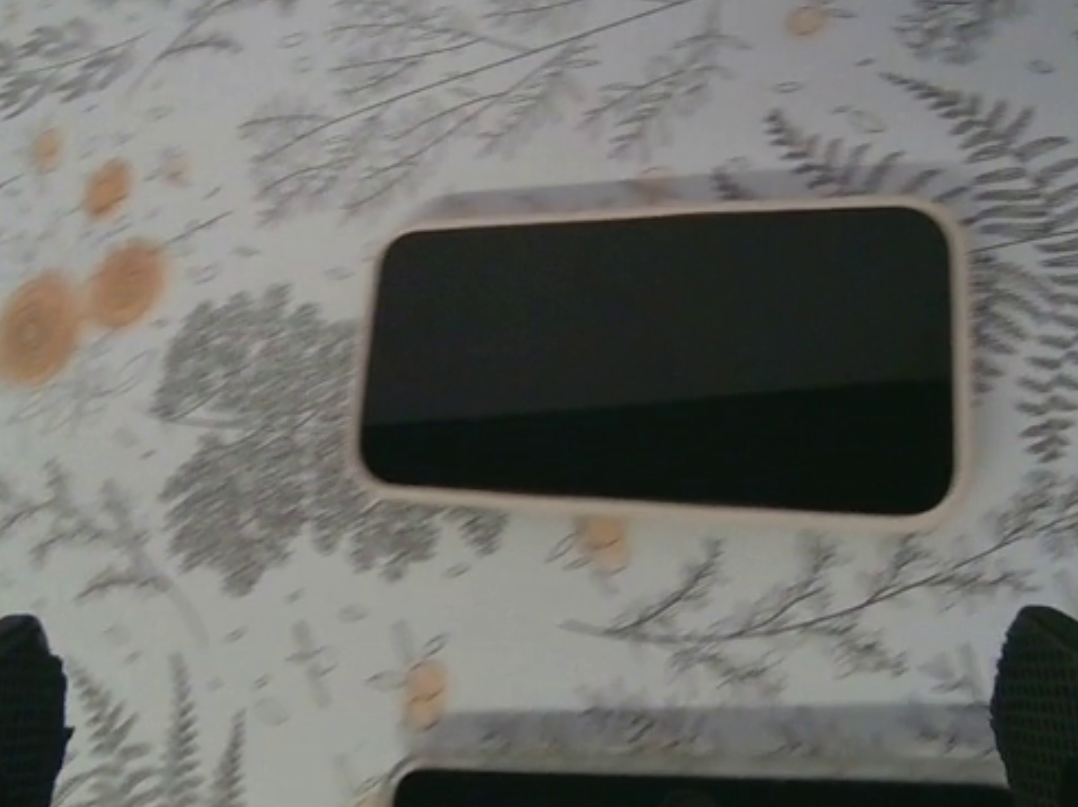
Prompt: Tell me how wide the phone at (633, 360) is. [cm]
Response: about 7.2 centimeters

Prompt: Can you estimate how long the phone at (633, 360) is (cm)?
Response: about 14.7 centimeters

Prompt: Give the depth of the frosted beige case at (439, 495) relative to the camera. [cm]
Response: about 24.0 centimeters

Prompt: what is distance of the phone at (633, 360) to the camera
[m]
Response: about 0.229 meters

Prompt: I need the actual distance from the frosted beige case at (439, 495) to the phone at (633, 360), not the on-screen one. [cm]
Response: about 6.0 centimeters

